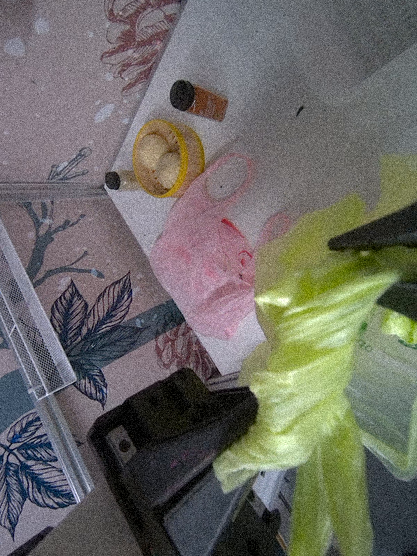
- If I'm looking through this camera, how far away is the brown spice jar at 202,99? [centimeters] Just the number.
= 39.6
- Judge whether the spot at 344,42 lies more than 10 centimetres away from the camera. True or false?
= true
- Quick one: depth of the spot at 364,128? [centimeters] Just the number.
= 33.7
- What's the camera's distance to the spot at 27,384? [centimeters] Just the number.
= 48.8
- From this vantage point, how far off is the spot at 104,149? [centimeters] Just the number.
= 69.9
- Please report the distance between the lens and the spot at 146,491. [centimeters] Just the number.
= 11.3
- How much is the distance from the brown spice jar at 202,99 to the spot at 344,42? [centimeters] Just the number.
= 20.7
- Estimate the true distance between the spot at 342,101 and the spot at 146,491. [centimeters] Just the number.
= 38.0
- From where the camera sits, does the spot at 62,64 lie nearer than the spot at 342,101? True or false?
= false
